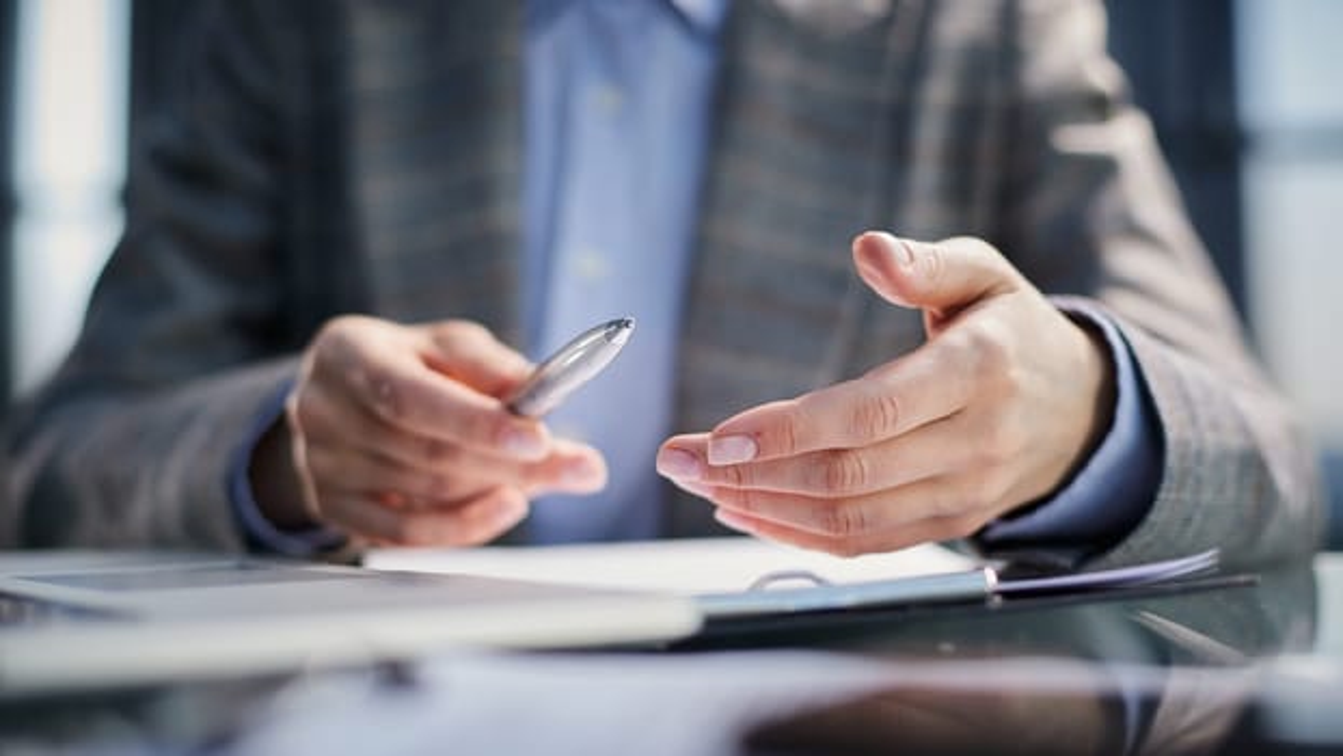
the white paper document near (672, 564) estimated length: 0.274 meters
the shirt cuff near (1097, 478) ↔ the white paper document near (672, 564) distance: 0.190 meters
